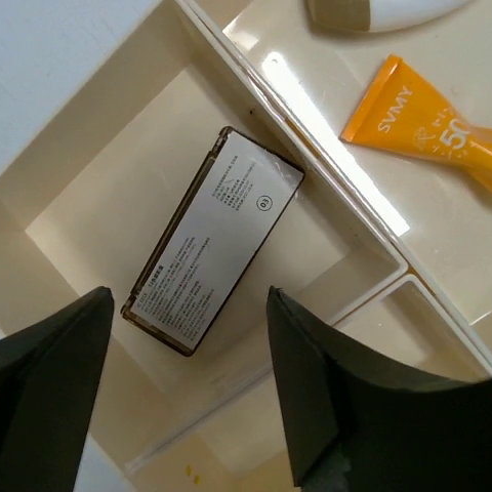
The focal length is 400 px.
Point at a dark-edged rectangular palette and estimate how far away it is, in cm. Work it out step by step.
Pixel: (211, 241)
Edge pixels: (154, 337), (266, 148)
Span in the image = sqrt((266 - 154)^2 + (337 - 148)^2) = 220 px
Physical span ≈ 12.8 cm
Distance from the camera = focal length * physical span / span in the image = 400 * 12.8 / 220 = 23.3 cm
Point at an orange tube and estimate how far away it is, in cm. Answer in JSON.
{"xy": [447, 127], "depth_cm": 18.6}
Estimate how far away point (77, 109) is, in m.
0.182
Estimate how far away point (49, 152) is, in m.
0.198
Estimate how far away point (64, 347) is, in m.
0.101
